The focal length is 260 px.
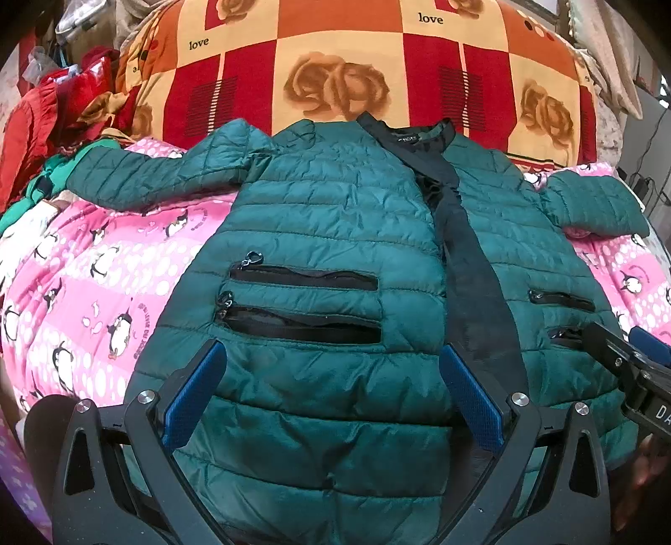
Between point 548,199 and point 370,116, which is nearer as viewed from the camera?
point 548,199

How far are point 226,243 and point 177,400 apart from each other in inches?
6.52

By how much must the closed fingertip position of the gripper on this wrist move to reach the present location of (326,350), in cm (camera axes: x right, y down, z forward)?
(-0.3, 1.0, 1.9)

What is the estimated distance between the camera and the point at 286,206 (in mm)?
250

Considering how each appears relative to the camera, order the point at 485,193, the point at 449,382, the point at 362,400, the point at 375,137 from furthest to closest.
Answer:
the point at 375,137, the point at 485,193, the point at 362,400, the point at 449,382

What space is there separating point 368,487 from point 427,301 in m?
0.127

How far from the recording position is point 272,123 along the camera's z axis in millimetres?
435

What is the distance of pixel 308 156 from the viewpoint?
1.041 ft

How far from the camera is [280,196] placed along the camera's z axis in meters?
0.261

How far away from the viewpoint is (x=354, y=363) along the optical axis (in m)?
0.142

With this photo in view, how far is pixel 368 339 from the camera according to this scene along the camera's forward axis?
0.155 metres

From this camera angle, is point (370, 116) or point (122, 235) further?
point (370, 116)

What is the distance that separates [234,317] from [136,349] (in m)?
0.103

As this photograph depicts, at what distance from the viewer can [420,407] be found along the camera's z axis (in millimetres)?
121

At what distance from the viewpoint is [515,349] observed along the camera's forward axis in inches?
5.81

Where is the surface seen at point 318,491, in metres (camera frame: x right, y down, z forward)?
(-0.007, 0.113, 0.100)

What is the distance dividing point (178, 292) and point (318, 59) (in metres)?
0.495

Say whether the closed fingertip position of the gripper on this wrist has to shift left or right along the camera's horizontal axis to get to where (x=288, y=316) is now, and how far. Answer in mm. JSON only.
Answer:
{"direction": "left", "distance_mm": 29}

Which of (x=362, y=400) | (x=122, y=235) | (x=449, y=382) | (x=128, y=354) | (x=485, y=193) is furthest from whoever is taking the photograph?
(x=485, y=193)

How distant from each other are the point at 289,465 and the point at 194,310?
0.404 ft

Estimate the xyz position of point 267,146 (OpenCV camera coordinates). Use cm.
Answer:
(-8.6, -17.1, 30.7)

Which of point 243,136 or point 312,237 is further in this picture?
point 243,136

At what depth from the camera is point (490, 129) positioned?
0.408 meters

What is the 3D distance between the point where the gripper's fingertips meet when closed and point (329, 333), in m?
0.028

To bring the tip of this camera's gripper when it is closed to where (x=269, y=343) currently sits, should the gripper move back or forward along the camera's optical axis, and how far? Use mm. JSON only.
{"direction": "forward", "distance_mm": 23}

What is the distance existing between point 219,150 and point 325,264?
230mm

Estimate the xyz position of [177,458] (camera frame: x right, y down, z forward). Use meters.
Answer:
(-0.094, 0.111, 0.105)
